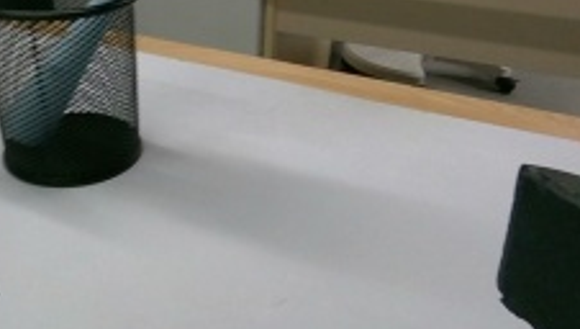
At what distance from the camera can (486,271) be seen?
0.267 m

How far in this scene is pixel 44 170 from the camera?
29.0 cm

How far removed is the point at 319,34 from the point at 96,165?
4.238ft

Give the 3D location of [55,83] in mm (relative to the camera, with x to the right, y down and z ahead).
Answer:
(-118, -41, 264)

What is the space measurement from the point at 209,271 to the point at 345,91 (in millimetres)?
278

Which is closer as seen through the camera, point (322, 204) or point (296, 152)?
point (322, 204)

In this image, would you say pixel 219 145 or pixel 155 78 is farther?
pixel 155 78

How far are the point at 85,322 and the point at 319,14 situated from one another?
137.0 cm

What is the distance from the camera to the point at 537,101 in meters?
2.007

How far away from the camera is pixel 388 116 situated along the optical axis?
40.1cm

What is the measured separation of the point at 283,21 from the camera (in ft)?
5.049

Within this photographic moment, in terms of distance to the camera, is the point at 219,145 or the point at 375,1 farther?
the point at 375,1

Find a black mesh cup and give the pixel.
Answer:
(60, 75)

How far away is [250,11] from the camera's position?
1506 millimetres

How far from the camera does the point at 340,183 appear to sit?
32.0 cm

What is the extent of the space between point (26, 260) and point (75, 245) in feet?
0.076

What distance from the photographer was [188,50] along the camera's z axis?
549 millimetres

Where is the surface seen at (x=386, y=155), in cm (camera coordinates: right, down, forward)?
(5.6, -0.6, 35.3)
